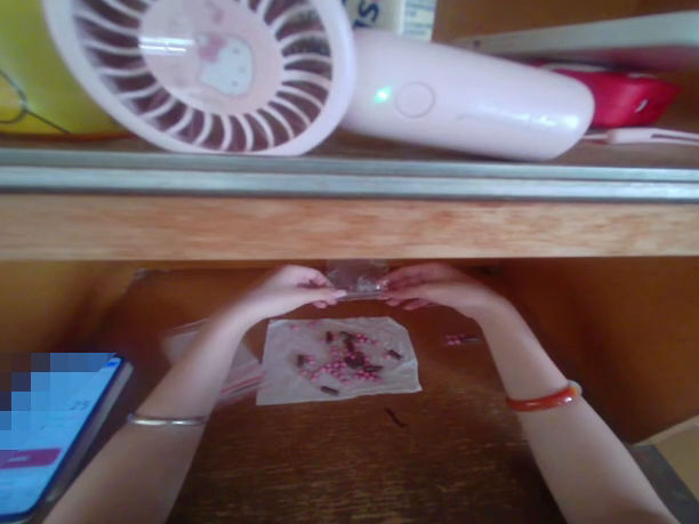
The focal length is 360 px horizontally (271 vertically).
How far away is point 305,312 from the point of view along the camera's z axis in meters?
0.49

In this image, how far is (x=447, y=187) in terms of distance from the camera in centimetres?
9.2

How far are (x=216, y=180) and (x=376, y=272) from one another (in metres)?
0.33

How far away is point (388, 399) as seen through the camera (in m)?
0.37

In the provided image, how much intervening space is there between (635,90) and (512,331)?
24.0cm

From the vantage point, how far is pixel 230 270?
563mm

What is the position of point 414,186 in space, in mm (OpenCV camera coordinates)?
(17, -25, 92)

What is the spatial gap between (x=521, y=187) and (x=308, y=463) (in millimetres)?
354

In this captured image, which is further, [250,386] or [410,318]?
[410,318]

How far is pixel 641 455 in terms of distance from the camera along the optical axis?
0.32 m

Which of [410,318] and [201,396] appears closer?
[201,396]

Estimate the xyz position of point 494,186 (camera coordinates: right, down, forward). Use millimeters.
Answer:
(38, -26, 92)

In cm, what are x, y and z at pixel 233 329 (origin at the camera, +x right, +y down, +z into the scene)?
(-9.5, 7.4, 30.8)

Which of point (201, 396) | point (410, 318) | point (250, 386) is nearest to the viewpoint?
point (201, 396)

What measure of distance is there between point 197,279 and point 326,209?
496mm

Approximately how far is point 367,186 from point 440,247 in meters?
0.03

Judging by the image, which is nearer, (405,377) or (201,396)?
(201,396)

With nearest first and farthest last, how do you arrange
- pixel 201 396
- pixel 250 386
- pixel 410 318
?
pixel 201 396
pixel 250 386
pixel 410 318

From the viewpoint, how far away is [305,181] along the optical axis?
8.9cm

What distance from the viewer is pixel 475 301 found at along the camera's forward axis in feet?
1.09

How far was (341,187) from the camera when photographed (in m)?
0.09

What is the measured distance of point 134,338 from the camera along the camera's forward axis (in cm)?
43.0

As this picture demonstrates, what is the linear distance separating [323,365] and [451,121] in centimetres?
37.2
